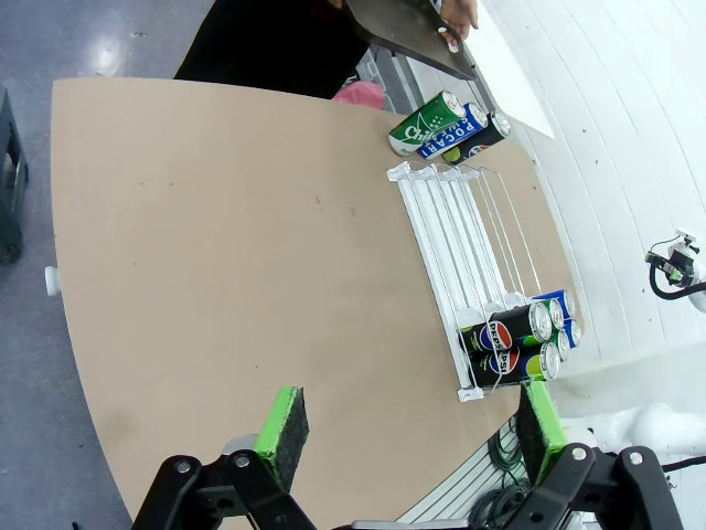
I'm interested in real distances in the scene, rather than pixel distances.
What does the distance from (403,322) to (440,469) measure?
22.4 cm

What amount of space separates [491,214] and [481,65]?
2.004 feet

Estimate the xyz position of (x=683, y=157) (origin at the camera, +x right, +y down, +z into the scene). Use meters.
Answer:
(1.540, -0.519, 1.339)

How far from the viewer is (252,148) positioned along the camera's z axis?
462 mm

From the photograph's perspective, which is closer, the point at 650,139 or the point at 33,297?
the point at 33,297

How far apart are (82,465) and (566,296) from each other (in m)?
1.273

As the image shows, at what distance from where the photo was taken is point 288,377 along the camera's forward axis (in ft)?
1.353

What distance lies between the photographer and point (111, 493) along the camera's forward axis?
87.9 cm

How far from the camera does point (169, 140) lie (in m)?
0.391

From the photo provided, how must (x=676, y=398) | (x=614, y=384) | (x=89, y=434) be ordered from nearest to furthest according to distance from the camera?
(x=89, y=434)
(x=676, y=398)
(x=614, y=384)

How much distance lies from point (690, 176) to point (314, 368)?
191.7cm

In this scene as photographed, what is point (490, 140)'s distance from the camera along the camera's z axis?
681 mm

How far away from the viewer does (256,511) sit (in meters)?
0.079

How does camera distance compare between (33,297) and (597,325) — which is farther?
(597,325)

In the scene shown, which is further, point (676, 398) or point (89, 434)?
point (676, 398)

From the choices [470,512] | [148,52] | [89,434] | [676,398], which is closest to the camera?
[470,512]

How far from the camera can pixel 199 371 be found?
0.353m

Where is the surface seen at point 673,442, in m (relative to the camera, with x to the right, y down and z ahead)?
(0.747, 0.402, 0.643)

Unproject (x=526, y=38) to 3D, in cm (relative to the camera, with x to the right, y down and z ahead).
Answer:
(94.0, -124.2, 175.5)

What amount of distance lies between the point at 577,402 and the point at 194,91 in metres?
2.330

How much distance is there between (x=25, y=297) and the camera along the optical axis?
2.899ft

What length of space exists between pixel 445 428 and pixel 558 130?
71.75 inches

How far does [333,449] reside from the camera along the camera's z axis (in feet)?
1.378
